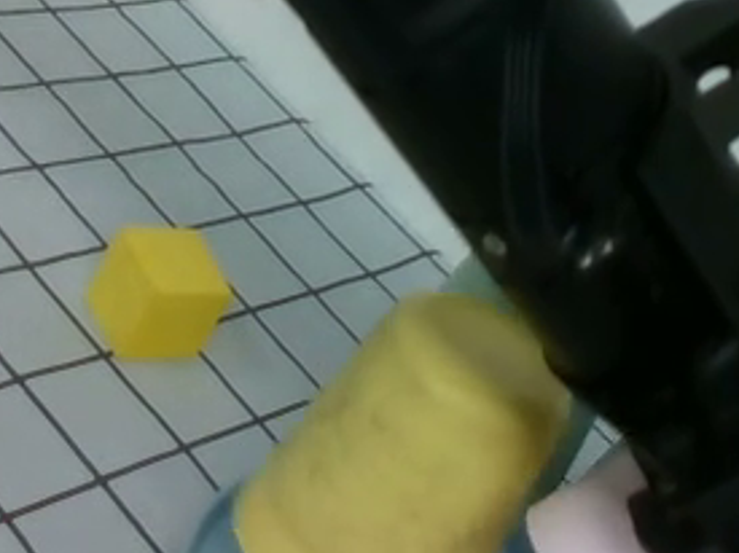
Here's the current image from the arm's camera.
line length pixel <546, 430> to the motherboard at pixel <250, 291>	No motherboard in this image.
